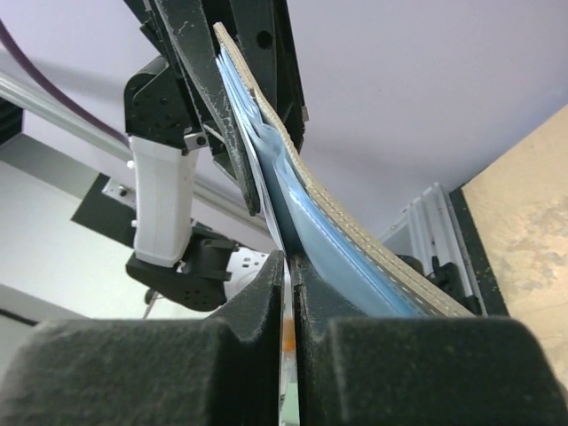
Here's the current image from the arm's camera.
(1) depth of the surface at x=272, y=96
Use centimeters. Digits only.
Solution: 16.7
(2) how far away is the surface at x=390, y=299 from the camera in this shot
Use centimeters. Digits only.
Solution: 10.4
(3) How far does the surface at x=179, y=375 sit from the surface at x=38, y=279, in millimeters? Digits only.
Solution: 3020
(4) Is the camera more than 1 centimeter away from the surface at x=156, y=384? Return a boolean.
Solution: True
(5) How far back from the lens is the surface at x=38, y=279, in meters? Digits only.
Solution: 2.440
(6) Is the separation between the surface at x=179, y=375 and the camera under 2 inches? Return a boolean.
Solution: True
